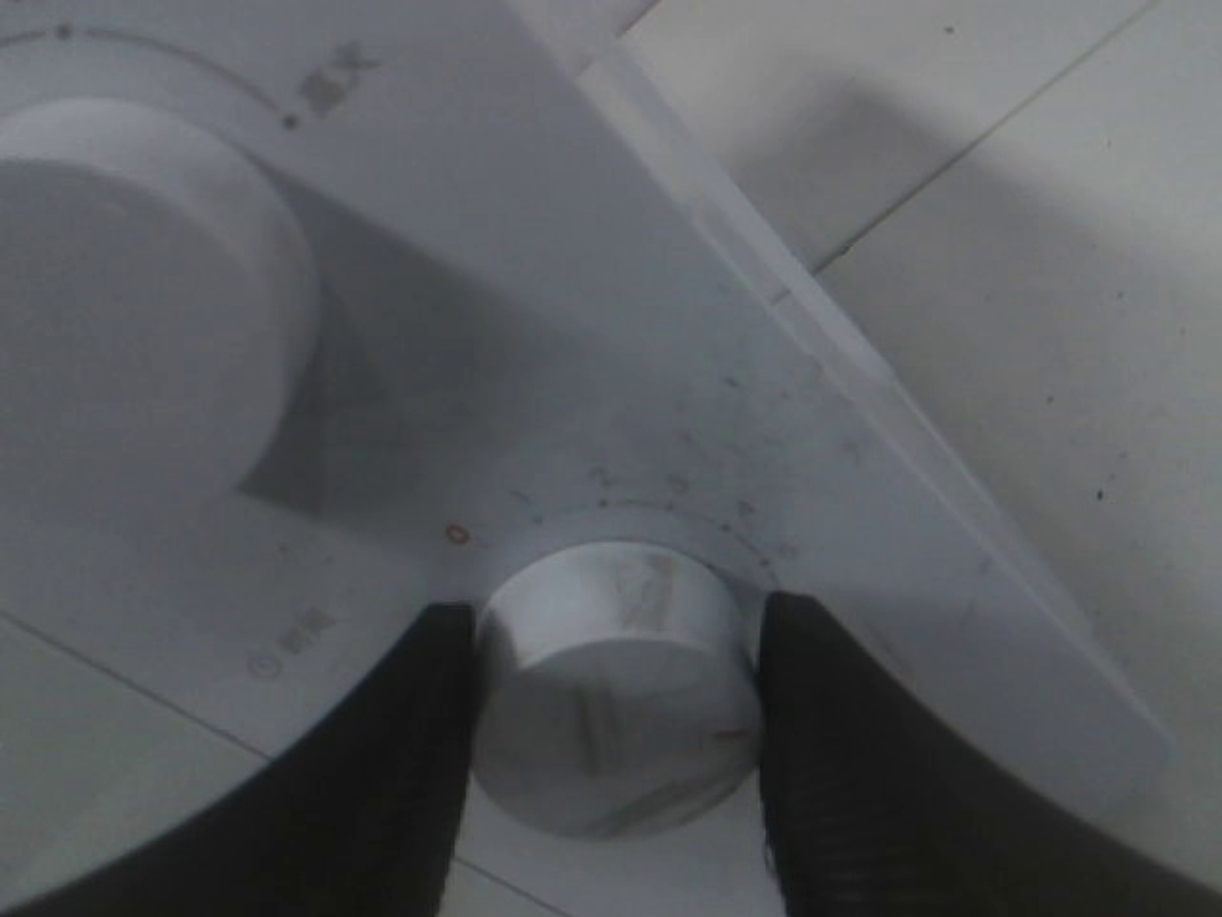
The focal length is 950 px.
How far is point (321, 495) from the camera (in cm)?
11.3
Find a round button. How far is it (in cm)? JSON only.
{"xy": [159, 281], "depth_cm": 8.3}
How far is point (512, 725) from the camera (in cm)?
11.1
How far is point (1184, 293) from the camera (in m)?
0.251
